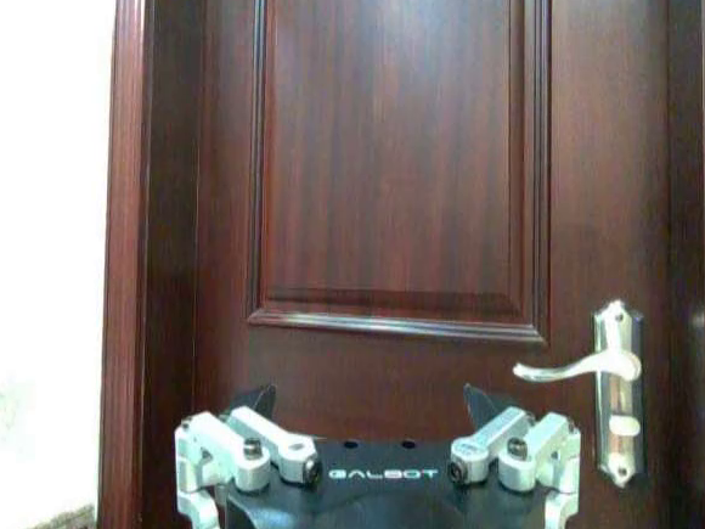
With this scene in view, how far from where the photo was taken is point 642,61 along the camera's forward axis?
423mm

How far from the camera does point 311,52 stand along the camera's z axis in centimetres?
60.4

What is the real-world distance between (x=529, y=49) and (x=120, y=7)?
0.611 m

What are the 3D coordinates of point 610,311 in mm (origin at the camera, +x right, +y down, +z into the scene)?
(276, 38, 422)

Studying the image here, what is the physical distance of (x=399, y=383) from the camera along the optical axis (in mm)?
527

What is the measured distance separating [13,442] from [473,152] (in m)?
0.857

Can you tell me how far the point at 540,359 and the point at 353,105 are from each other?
0.353 metres

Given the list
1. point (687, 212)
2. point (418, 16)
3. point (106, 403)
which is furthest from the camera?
point (106, 403)

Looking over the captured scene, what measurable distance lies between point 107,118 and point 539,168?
0.668 metres

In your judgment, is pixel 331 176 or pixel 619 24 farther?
pixel 331 176

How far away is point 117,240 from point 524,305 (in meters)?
0.592

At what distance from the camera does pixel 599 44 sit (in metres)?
0.440

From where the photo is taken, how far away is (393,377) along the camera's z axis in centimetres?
53.1

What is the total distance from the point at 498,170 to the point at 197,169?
496 millimetres

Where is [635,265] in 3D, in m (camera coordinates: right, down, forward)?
(0.301, 0.001, 0.420)

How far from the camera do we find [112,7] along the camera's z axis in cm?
67.2

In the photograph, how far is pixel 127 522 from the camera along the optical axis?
595 millimetres

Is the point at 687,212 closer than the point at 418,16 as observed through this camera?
Yes

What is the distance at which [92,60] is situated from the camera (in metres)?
0.684

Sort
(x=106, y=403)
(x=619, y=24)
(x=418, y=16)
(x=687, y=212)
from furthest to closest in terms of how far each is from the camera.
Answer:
1. (x=106, y=403)
2. (x=418, y=16)
3. (x=619, y=24)
4. (x=687, y=212)

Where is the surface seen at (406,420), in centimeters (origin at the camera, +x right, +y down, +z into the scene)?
(7.1, 15.4, 52.1)

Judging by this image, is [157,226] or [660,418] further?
[157,226]

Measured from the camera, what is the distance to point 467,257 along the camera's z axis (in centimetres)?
49.7
